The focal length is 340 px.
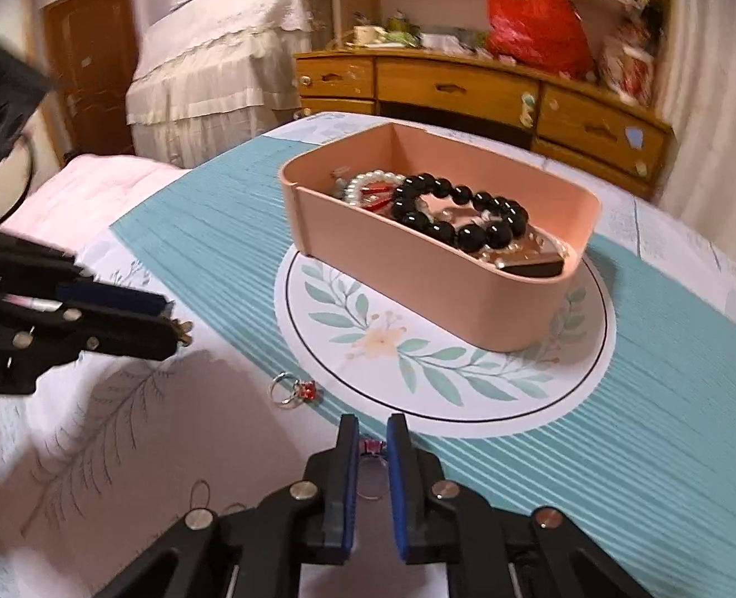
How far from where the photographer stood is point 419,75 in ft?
2.664

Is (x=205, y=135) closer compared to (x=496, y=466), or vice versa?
(x=496, y=466)

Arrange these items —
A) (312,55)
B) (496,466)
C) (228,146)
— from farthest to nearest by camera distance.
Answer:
1. (228,146)
2. (312,55)
3. (496,466)

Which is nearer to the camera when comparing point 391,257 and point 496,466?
point 496,466

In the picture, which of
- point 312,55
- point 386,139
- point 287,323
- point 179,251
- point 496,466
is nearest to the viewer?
point 496,466

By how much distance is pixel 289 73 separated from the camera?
1076 mm

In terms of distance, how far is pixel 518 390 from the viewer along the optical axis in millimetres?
135

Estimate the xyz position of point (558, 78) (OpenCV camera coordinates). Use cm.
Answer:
(44.9, -54.9, 59.9)

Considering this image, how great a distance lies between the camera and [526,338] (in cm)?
14.3

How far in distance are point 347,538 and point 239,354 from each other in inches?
4.41

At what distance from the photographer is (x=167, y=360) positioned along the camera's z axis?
15.5 centimetres

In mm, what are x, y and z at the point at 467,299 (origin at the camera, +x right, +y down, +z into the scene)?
(42, 0, 139)

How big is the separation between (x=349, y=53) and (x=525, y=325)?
3.555ft

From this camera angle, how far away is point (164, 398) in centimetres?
13.8

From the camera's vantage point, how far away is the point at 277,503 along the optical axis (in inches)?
2.66

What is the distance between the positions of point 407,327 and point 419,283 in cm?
2.3

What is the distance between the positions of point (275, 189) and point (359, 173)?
3.11 inches

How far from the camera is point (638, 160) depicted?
588mm

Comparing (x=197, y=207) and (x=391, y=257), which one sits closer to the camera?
(x=391, y=257)

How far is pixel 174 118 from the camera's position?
134.2cm

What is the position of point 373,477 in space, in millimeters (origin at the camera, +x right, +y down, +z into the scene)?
(2, 65, 112)

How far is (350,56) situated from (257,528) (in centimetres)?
115.5

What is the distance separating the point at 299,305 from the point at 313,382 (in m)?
0.052
